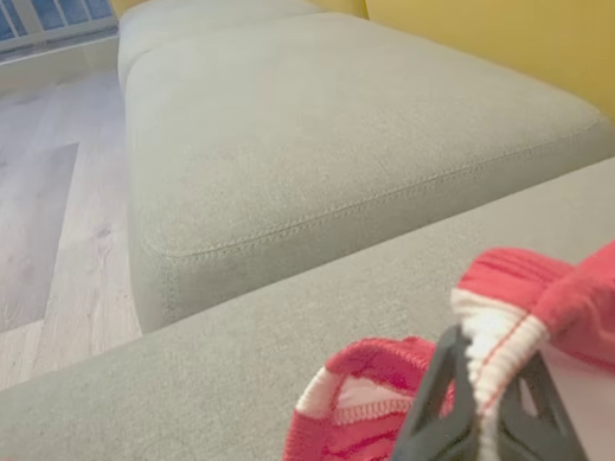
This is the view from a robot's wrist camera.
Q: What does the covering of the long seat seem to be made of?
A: It seems to be made of woven upholstery fabric.
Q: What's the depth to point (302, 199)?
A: 23.0 inches
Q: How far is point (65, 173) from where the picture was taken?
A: 75.2 inches
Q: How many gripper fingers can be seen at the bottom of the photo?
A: Two
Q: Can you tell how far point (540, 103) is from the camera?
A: 25.7 inches
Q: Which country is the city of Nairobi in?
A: Nairobi is in Kenya.
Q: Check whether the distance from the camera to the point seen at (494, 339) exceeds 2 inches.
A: yes
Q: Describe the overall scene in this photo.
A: A gripper is holding a piece of red and white fabric over a light grey upholstered seat. More of the grey upholstery stretches away behind it, with yellow along the back. Wood-look flooring shows on the left.
